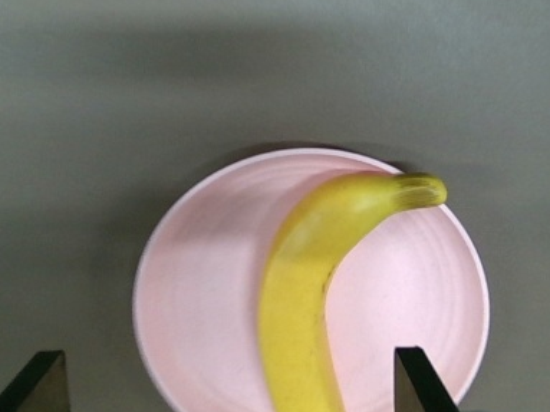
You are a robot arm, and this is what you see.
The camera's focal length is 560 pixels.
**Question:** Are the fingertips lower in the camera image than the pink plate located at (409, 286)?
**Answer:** yes

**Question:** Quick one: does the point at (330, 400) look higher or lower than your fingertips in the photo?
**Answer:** lower

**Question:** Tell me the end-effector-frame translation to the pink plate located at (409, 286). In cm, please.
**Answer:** right by 9.3 cm, then down by 3.1 cm, then forward by 14.7 cm

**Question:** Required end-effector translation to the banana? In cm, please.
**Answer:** right by 5.2 cm, then up by 2.2 cm, then forward by 11.5 cm

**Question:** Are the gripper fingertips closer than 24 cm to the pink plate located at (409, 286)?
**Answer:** yes

